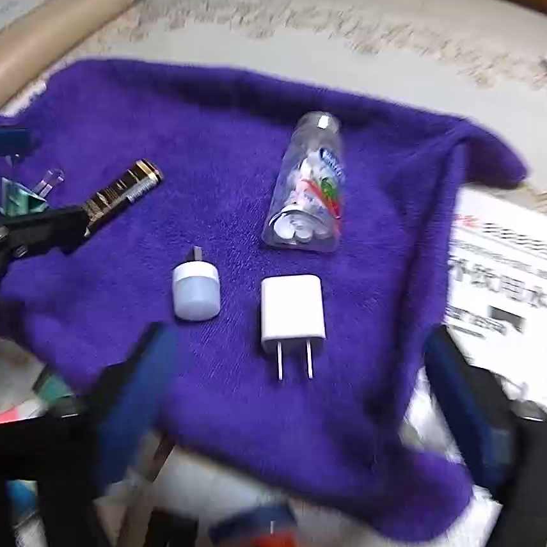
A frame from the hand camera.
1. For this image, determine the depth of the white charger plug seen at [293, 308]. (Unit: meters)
roughly 0.164 m
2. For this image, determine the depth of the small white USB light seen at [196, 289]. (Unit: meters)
roughly 0.176 m
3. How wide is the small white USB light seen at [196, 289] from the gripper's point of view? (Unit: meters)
roughly 0.023 m
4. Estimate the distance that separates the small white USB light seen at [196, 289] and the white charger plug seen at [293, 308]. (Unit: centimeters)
roughly 4.7 cm
